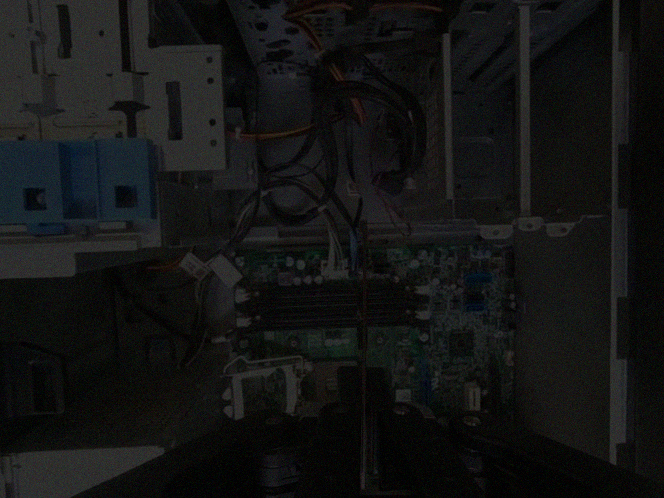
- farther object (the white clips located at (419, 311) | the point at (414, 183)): the white clips located at (419, 311)
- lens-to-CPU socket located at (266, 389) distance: 36.0 cm
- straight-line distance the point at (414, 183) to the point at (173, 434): 22.3 cm
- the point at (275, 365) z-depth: 34.9 cm
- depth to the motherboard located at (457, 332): 35.9 cm
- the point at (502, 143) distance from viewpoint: 36.3 cm
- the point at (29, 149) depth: 19.1 cm
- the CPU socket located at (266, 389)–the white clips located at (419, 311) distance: 15.0 cm
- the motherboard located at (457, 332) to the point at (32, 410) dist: 30.5 cm
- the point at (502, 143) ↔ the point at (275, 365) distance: 27.8 cm
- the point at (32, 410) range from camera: 21.5 cm
